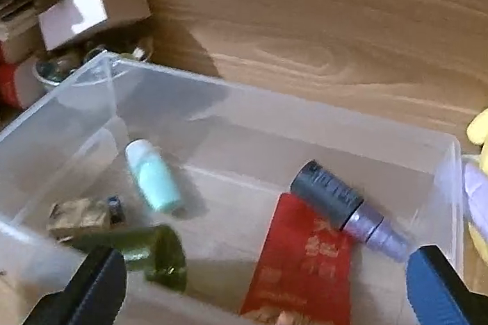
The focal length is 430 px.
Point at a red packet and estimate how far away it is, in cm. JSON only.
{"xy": [299, 281], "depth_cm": 22.6}
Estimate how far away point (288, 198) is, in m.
0.297
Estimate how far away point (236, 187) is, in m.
0.313
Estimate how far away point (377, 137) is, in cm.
26.8
